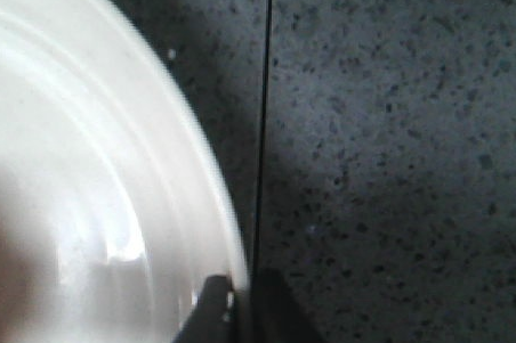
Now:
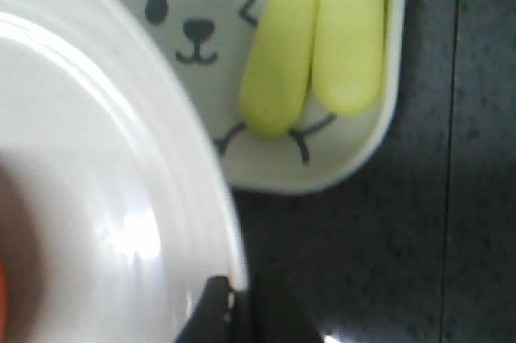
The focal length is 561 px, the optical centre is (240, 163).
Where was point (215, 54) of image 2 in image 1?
out of view
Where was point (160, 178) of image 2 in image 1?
moved
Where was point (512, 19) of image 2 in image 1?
out of view
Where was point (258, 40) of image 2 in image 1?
out of view
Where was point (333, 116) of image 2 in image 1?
out of view
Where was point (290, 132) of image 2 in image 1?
out of view
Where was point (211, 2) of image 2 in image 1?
out of view
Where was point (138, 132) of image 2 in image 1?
moved
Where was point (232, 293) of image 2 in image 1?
on the gripper
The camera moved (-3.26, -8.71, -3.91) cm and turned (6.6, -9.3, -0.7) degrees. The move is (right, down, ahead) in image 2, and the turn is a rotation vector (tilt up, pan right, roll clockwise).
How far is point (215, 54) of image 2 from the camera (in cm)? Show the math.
Match in image 1: out of view, so can't triangulate
Depth by eye ≈ 20.2 cm
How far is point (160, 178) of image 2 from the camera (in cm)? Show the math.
Match in image 1: it moved, so can't triangulate
Depth by eye ≈ 13.5 cm
